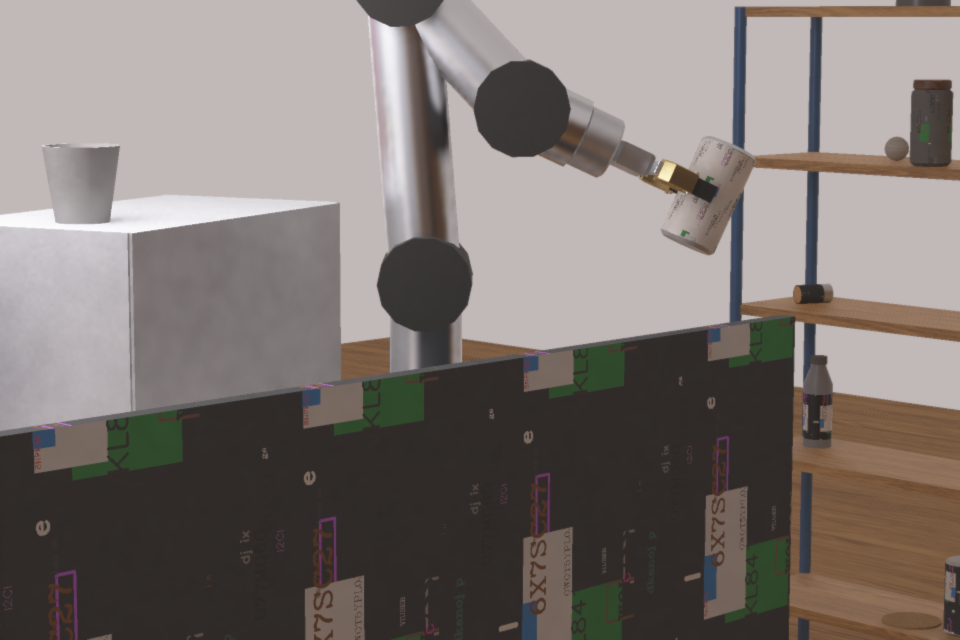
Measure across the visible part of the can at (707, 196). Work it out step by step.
Real span ~ 12.5 cm
Endpoints: (685, 246), (731, 144)
Apparent span = sqrt((731 - 685)**2 + (246 - 144)**2) = 112 px
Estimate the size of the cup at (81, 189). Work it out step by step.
Real span ~ 8.6 cm
Endpoints: (81, 143), (81, 224)
Apparent span = 224 - 143 = 81 px
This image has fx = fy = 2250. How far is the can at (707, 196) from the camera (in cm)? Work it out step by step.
Distance from the camera = focal length * real span / apparent span = 2250 * 12.5 / 112 = 251.1 cm
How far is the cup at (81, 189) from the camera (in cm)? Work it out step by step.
Distance from the camera = focal length * real span / apparent span = 2250 * 8.6 / 81 = 238.9 cm
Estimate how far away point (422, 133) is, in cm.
249.4
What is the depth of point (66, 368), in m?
2.336
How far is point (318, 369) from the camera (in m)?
2.635
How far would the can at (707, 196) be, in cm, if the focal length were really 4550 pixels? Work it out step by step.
Distance from the camera = focal length * real span / apparent span = 4550 * 12.5 / 112 = 507.8 cm
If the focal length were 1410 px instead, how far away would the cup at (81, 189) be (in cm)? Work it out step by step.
Distance from the camera = focal length * real span / apparent span = 1410 * 8.6 / 81 = 149.7 cm
